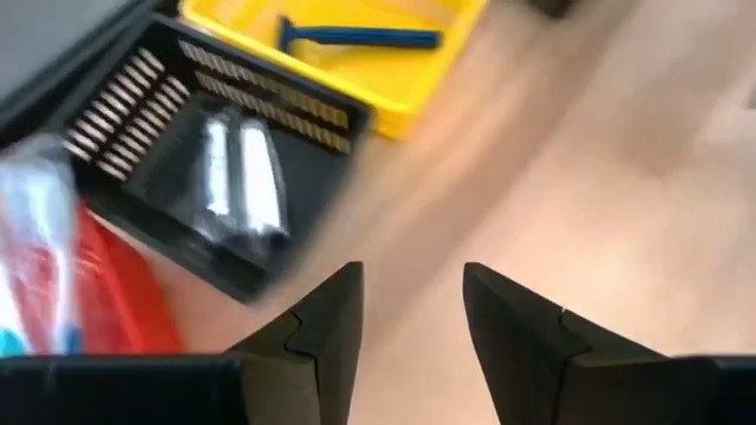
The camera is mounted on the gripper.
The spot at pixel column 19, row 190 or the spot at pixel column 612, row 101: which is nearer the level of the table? the spot at pixel column 612, row 101
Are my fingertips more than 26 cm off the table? no
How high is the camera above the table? roughly 21.8 cm
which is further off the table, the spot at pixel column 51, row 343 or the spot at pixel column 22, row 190 the spot at pixel column 22, row 190
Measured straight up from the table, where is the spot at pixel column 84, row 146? roughly 3.7 cm
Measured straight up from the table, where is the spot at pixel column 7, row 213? roughly 7.5 cm
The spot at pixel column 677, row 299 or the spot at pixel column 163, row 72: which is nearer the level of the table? the spot at pixel column 677, row 299
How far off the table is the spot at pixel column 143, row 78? roughly 3.6 cm
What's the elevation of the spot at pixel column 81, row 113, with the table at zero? roughly 4.8 cm
